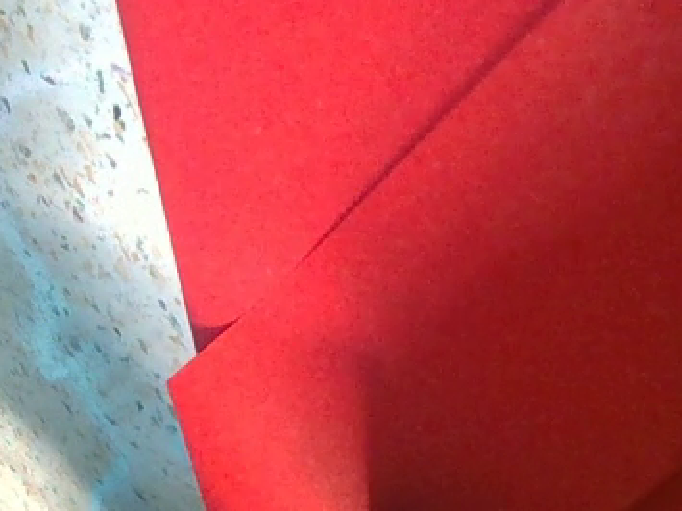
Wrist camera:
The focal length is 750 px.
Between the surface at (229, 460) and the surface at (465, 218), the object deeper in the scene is the surface at (229, 460).
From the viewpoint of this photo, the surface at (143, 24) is 3 inches away.
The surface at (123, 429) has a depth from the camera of 6 inches.
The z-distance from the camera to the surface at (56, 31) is 4 inches.
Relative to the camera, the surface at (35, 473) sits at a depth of 8 inches.
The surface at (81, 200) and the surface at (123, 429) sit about 2 inches from each other.
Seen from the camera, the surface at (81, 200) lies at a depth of 4 inches.
